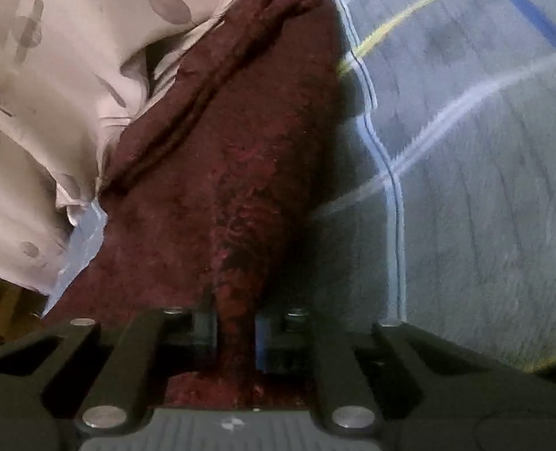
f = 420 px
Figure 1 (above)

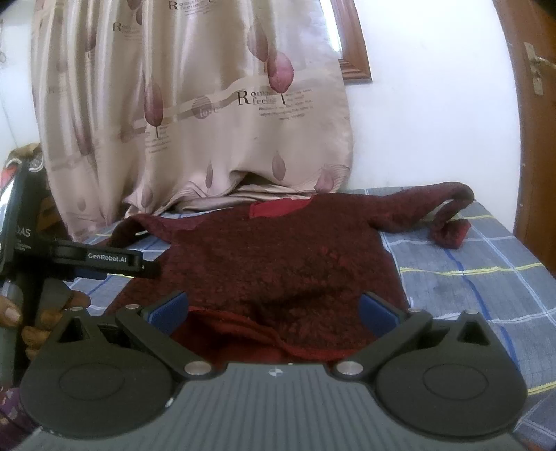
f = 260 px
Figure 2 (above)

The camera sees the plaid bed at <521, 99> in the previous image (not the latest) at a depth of 13.9 centimetres.
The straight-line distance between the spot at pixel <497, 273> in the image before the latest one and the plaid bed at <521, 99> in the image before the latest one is 7.0 centimetres.
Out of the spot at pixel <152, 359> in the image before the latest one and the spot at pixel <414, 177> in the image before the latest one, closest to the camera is the spot at pixel <152, 359> in the image before the latest one.
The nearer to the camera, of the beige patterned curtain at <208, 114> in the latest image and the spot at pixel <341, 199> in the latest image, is the spot at pixel <341, 199> in the latest image.
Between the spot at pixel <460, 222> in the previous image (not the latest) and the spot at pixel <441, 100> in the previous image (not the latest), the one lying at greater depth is the spot at pixel <441, 100> in the previous image (not the latest).
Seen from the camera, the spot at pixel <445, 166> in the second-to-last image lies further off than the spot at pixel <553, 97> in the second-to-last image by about 3.6 centimetres.
